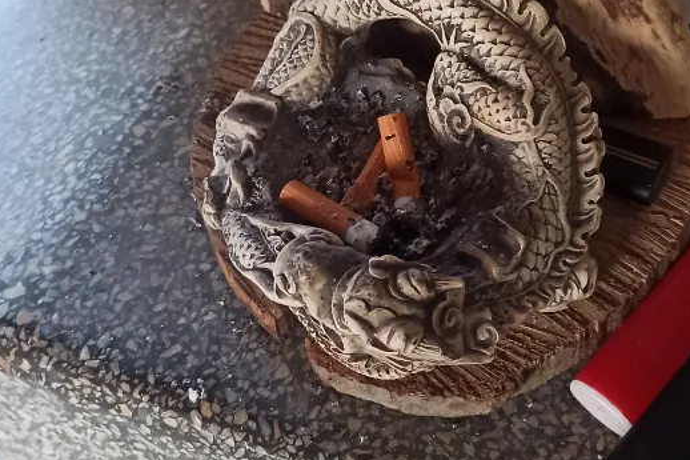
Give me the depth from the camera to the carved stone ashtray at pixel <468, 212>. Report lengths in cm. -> 41.2 centimeters
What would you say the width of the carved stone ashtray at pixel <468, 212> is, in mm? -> 125 millimeters
